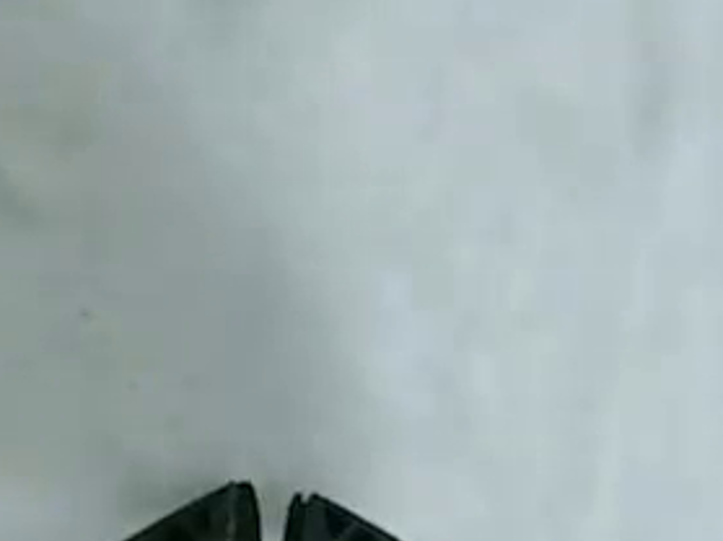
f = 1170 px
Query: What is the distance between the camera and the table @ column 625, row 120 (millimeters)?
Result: About 115 millimeters.
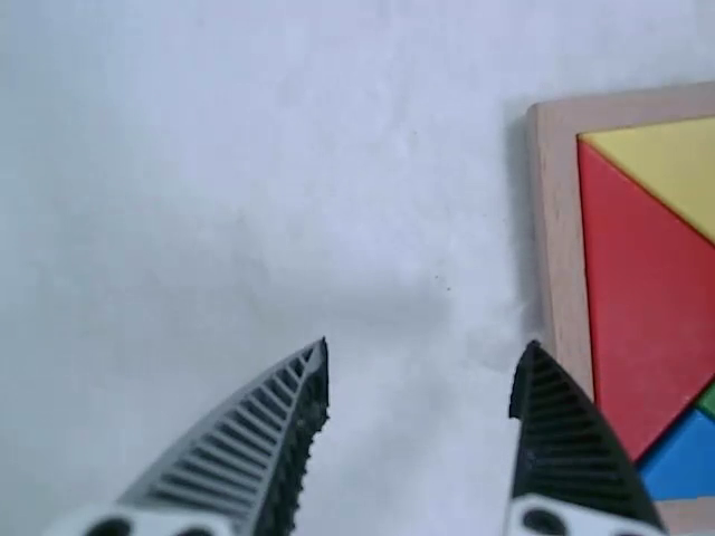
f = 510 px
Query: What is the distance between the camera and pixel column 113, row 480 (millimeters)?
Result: About 156 millimeters.
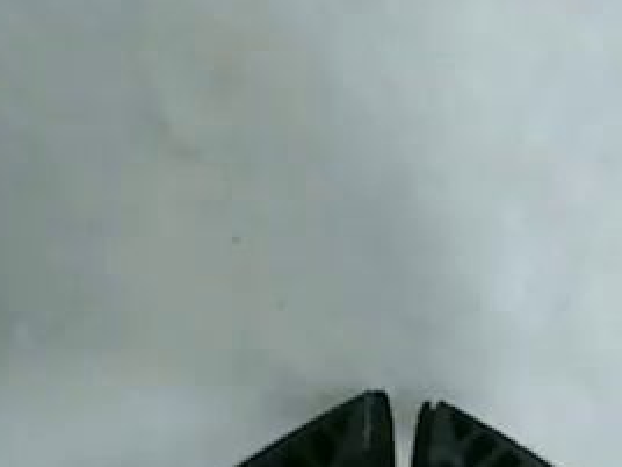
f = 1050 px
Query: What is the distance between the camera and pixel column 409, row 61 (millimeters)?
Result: About 112 millimeters.
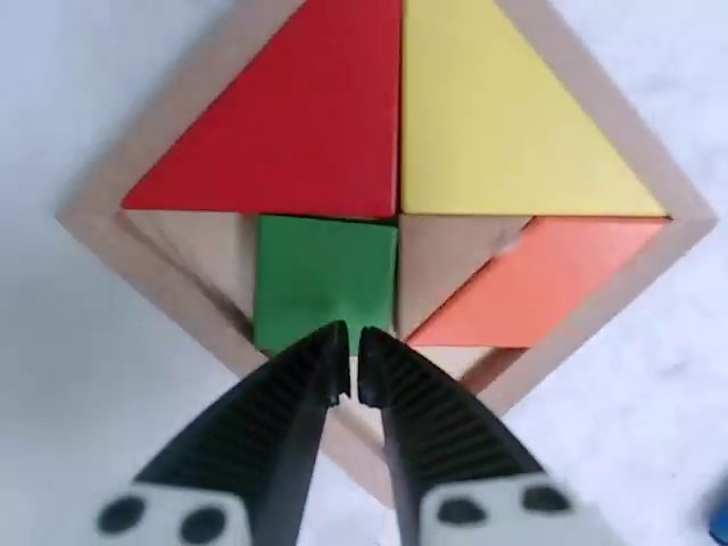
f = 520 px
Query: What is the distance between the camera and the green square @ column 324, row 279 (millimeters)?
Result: About 137 millimeters.
